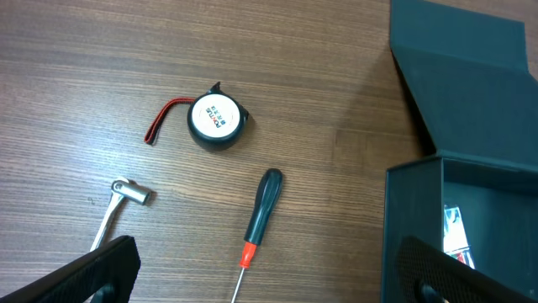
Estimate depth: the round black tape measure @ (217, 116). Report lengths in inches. 10.1
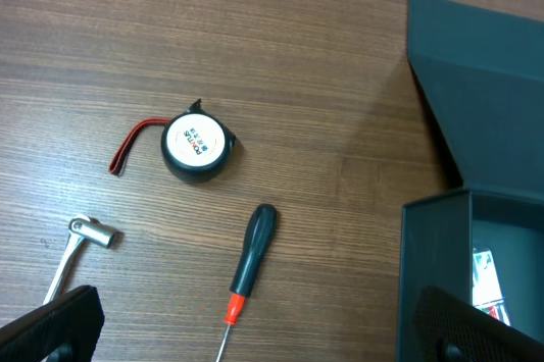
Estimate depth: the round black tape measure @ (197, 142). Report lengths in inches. 10.1
